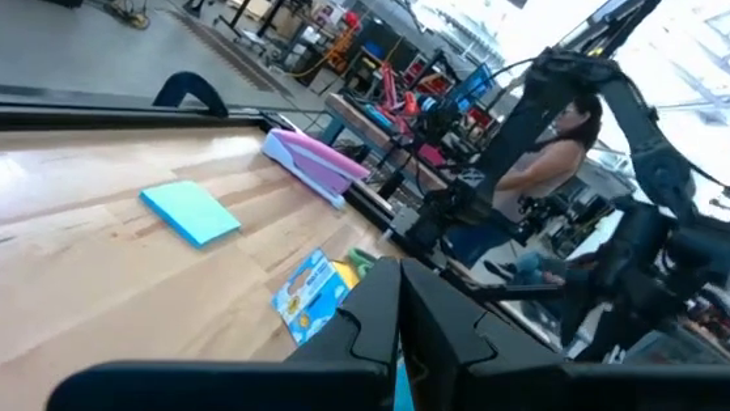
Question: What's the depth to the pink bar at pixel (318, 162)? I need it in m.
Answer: About 0.715 m.

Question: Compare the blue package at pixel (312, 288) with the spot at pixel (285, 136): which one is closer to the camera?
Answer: The blue package at pixel (312, 288), it seems.

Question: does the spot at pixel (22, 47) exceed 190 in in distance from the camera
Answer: No.

